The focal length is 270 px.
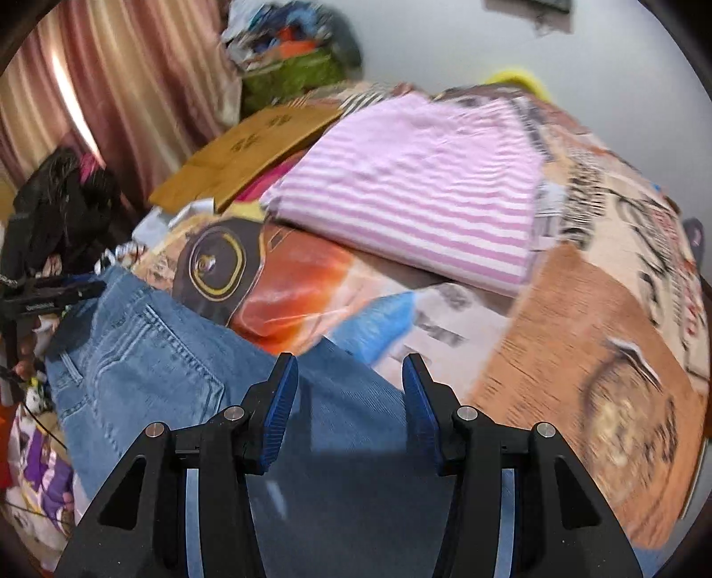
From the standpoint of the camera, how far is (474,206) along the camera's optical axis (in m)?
0.21

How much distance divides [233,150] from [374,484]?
29.00 inches

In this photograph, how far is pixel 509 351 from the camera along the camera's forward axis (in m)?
0.17

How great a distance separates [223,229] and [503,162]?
0.31 m

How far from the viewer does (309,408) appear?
0.434ft

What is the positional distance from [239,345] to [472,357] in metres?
0.16

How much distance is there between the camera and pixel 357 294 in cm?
24.3

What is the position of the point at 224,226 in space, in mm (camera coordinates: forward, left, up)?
(293, 142, 79)

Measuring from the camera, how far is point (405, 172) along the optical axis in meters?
0.24

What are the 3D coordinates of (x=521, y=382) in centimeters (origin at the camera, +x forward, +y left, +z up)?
(15.7, -12.2, -6.1)

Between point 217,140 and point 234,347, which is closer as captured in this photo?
point 234,347

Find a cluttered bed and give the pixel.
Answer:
(579, 365)

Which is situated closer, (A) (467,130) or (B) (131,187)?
(A) (467,130)

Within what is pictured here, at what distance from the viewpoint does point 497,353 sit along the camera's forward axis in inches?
6.81

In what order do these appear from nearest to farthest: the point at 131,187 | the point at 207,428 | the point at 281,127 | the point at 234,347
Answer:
the point at 207,428, the point at 234,347, the point at 281,127, the point at 131,187

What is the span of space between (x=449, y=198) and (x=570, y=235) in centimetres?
15.0

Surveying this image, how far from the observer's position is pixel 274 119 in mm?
673

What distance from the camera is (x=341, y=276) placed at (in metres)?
0.25
